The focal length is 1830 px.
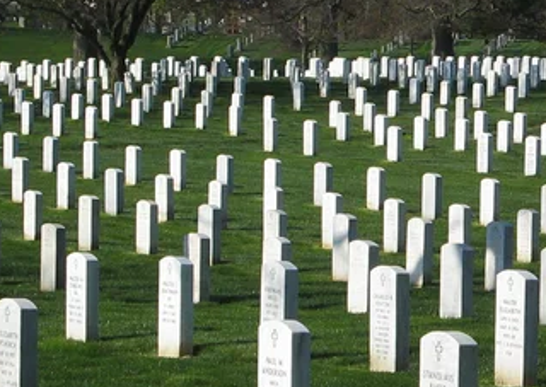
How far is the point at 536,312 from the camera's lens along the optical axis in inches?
516

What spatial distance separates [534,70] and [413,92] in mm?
5578

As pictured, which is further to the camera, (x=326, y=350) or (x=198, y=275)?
(x=198, y=275)

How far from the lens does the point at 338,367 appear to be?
45.4 ft

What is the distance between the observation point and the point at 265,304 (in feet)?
48.7

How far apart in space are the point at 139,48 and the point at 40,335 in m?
54.3

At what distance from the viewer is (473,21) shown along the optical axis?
61912 mm

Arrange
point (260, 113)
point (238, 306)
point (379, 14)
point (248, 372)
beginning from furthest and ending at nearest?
point (379, 14), point (260, 113), point (238, 306), point (248, 372)

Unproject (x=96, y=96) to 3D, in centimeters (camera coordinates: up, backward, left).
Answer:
(206, -3911, 375)

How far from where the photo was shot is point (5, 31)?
70.8 meters

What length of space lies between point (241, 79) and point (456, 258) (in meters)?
24.9

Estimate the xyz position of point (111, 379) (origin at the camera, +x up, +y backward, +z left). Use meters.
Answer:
(-1.36, -13.44, 1.18)

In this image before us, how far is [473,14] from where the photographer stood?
58268mm

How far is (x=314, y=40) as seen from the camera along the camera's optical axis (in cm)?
5322

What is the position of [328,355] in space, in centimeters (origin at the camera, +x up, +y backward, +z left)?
(-127, -1437, -43)

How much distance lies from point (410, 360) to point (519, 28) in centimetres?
4808

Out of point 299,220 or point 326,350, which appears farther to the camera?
point 299,220

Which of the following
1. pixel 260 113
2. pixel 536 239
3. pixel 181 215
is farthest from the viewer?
pixel 260 113

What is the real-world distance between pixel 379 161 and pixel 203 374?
16844 mm

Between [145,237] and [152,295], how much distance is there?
108 inches

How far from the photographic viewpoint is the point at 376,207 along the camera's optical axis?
79.5ft

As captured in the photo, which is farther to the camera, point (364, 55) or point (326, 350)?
point (364, 55)

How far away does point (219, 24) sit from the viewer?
59.1 meters
